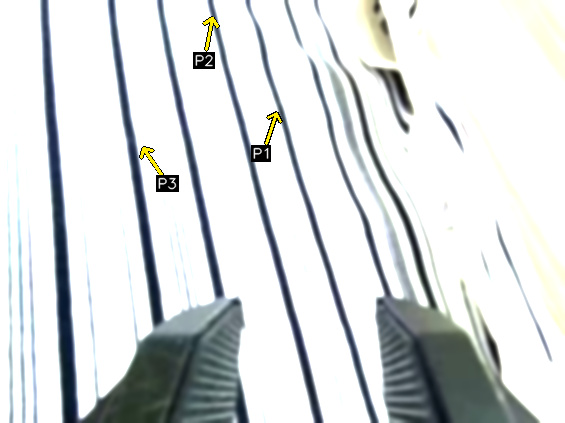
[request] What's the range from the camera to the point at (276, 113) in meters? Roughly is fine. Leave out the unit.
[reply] 0.22
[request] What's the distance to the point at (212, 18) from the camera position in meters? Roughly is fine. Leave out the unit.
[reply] 0.24
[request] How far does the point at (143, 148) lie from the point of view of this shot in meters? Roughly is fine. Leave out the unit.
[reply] 0.18
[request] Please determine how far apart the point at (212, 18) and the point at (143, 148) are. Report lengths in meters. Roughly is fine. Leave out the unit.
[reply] 0.09
